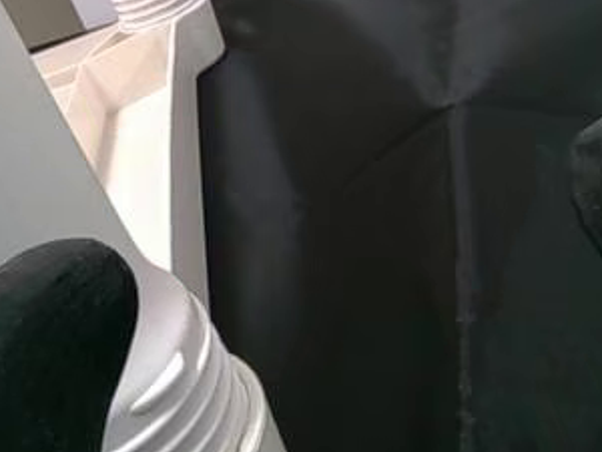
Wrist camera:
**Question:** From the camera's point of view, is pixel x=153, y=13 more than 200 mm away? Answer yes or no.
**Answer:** Yes.

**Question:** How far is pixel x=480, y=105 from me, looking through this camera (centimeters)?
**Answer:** About 35.2 cm.

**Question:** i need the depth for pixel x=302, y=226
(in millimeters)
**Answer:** About 315 mm.

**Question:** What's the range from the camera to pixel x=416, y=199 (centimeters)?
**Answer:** About 31.4 cm.

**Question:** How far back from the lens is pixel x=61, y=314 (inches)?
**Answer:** About 3.2 in.

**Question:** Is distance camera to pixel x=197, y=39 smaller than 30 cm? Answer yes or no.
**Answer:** No.

